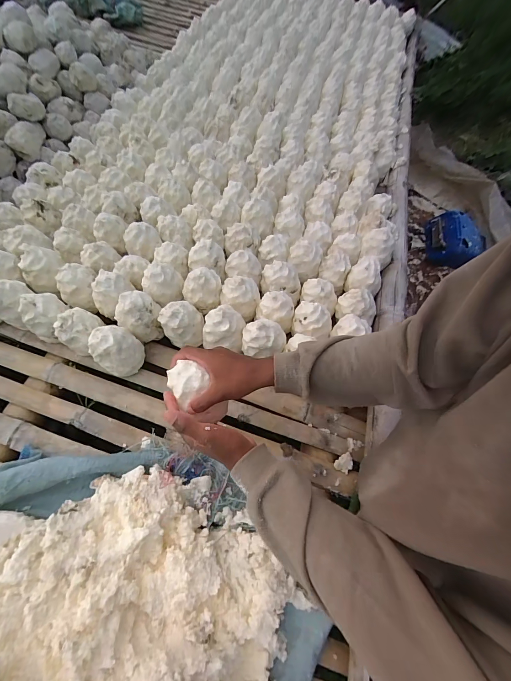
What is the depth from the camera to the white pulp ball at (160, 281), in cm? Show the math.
Edges: (146, 268), (181, 298)
Actual span across the view ≈ 10.2 cm
Span in the image = √((181 - 146)² + (298 - 268)²) = 46 px
Focal length ≈ 300 px
Distance = focal length × actual span / span in the image = 300 × 10.2 / 46 = 66.5 cm
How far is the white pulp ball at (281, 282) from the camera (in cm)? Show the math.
Edges: (265, 265), (296, 304)
Actual span across the view ≈ 11.6 cm
Span in the image = √((296 - 265)² + (304 - 265)²) = 50 px
Distance = focal length × actual span / span in the image = 300 × 11.6 / 50 = 69.6 cm
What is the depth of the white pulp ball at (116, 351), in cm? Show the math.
Edges: (88, 351), (145, 351)
Actual span across the view ≈ 11.2 cm
Span in the image = 145 - 88 = 57 px
Distance = focal length × actual span / span in the image = 300 × 11.2 / 57 = 58.9 cm
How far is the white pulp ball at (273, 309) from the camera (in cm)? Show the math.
Edges: (258, 305), (292, 323)
Actual span across the view ≈ 8.4 cm
Span in the image = √((292 - 258)² + (323 - 305)²) = 38 px
Distance = focal length × actual span / span in the image = 300 × 8.4 / 38 = 66.3 cm
